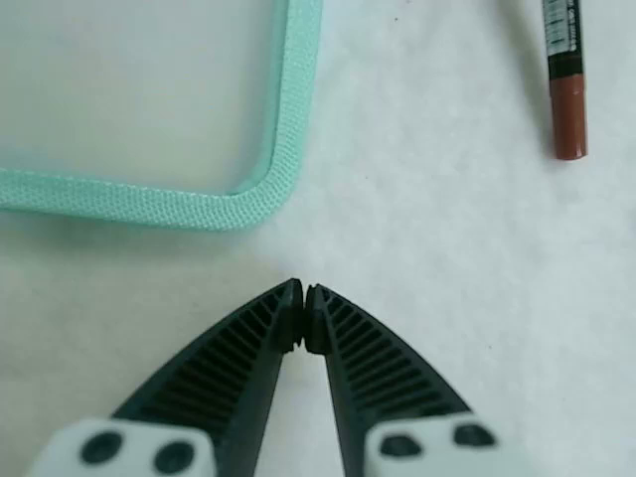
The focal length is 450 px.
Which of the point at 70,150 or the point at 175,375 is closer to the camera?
the point at 175,375

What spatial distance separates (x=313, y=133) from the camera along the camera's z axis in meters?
0.170

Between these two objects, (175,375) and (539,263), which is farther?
(539,263)

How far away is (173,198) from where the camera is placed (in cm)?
14.9

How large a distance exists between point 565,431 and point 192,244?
16.7cm

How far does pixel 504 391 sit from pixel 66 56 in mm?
205

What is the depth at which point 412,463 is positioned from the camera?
2.90 inches

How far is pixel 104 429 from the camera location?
77 millimetres

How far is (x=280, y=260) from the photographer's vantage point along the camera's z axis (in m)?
0.165

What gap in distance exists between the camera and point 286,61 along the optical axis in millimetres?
158

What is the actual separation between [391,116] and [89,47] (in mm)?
110

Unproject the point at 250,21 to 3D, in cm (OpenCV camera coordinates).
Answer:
(-2.8, -7.9, 16.2)

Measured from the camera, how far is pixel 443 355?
17.7cm

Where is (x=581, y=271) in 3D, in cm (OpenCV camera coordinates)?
(10.6, 1.4, 18.9)

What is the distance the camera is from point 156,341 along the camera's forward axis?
0.510 ft

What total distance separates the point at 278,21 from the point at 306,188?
0.061 m

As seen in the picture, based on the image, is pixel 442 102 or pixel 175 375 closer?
pixel 175 375

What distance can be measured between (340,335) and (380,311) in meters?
0.061

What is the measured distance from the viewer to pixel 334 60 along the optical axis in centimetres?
17.2

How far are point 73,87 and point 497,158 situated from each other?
0.524ft

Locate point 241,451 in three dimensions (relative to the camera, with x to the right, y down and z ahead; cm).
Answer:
(-1.7, 4.2, 8.9)
